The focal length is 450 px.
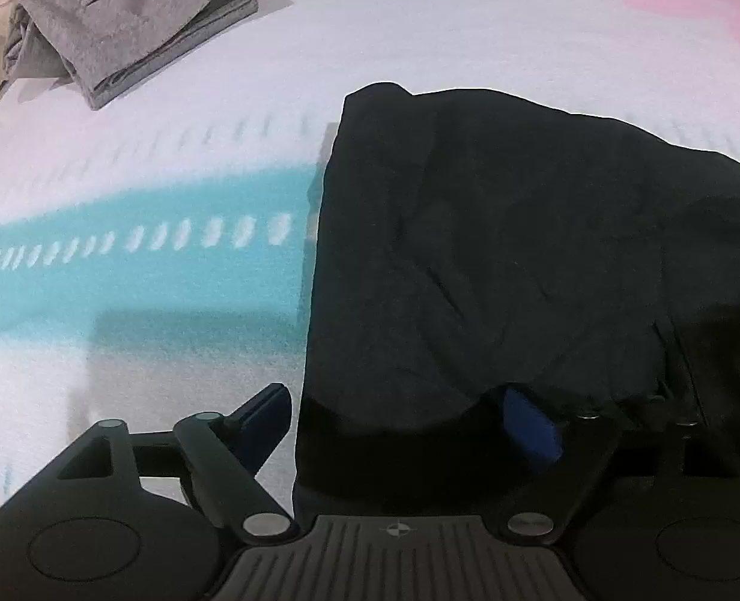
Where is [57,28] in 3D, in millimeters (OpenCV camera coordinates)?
(-283, -237, 268)

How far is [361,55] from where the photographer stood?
10.96 inches

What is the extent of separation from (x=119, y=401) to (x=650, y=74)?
0.378 meters

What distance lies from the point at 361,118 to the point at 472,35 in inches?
6.80

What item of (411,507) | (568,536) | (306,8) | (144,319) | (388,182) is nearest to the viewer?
(568,536)

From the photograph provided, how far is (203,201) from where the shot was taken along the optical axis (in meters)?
0.229

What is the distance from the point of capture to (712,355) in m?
0.125

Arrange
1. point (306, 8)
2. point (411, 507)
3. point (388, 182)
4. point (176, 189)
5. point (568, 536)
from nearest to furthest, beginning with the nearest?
point (568, 536), point (411, 507), point (388, 182), point (176, 189), point (306, 8)

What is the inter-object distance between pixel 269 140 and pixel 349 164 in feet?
0.332

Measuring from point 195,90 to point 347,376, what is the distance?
262mm

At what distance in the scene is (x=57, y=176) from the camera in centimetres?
27.1

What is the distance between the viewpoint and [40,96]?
14.09 inches

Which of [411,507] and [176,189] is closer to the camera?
[411,507]

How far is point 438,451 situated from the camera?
13.2 centimetres

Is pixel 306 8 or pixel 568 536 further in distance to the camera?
pixel 306 8

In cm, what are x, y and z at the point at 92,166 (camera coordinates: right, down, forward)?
(-20.2, -9.4, 26.7)

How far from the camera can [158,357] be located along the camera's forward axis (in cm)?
18.7

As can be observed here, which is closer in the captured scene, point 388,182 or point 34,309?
point 388,182

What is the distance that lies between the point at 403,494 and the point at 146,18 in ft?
1.340

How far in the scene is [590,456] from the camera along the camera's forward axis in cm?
7.7

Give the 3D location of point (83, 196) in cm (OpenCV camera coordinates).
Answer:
(-19.5, -6.8, 25.2)

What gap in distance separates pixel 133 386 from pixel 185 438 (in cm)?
11.1

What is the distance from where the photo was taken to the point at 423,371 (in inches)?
5.51
